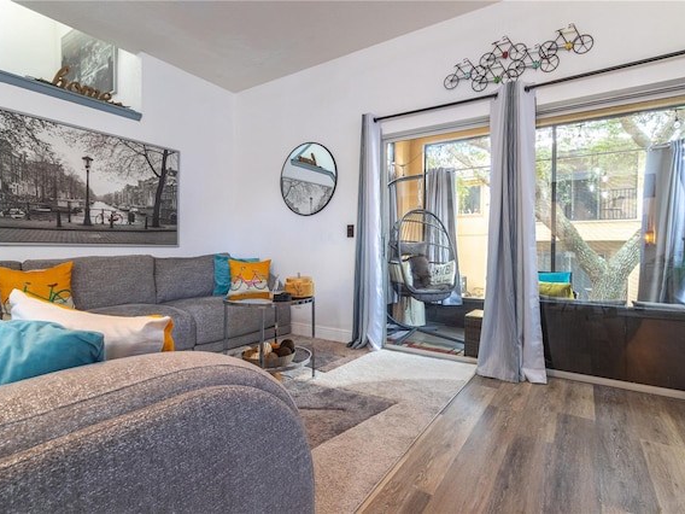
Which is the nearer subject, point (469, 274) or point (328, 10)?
point (328, 10)

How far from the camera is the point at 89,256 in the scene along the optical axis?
313cm

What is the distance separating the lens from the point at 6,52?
2.88 metres

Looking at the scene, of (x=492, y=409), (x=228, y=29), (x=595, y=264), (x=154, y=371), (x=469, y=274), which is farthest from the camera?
(x=469, y=274)

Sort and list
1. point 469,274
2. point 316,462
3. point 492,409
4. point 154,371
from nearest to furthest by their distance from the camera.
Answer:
point 154,371 < point 316,462 < point 492,409 < point 469,274

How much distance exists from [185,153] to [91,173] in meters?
0.94

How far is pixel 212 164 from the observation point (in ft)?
13.7

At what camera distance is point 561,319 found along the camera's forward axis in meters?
2.52

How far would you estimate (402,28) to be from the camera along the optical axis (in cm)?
303

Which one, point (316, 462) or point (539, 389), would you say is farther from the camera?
point (539, 389)

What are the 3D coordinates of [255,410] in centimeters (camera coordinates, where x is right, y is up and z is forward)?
(-15, -27, 65)

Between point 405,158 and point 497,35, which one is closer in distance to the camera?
point 497,35

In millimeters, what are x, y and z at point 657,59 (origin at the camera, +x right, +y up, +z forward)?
(1952, 1219, 2125)

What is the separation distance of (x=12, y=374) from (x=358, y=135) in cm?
322

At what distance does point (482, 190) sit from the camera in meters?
3.37

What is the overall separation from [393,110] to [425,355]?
221cm

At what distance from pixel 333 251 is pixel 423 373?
1.52m

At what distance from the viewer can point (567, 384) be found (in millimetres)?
2385

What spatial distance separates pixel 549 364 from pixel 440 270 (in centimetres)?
140

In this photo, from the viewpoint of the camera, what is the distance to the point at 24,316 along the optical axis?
865mm

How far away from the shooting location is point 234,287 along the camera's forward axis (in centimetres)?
350

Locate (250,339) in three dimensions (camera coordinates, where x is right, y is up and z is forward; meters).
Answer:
(-0.84, -0.76, 3.33)

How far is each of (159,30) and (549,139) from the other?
130 inches
